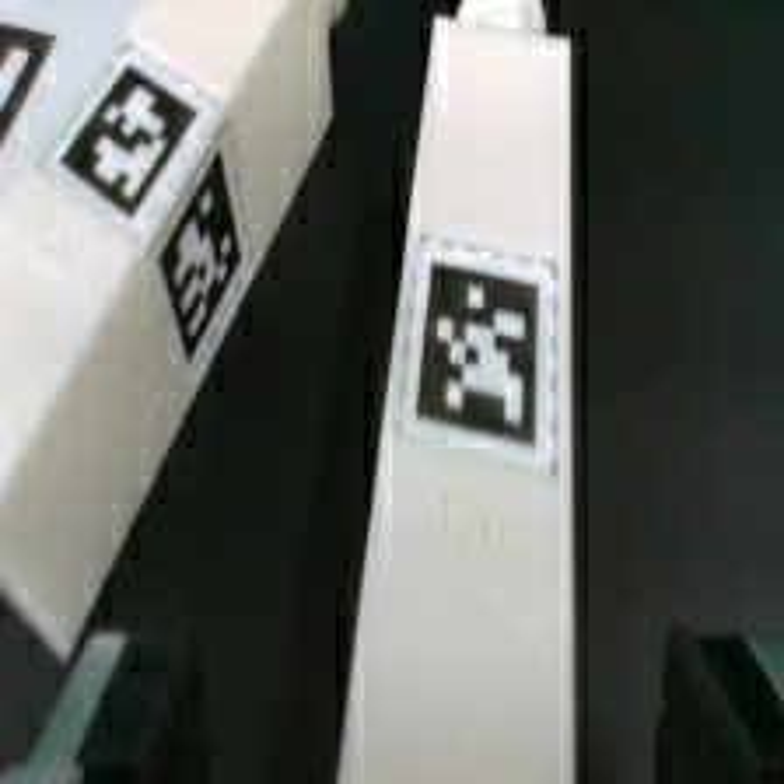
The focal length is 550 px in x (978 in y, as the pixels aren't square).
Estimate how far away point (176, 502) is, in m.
0.118
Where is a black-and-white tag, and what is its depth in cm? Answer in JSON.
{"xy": [481, 369], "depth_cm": 9.3}
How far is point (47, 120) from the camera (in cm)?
15.9
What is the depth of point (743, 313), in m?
0.136
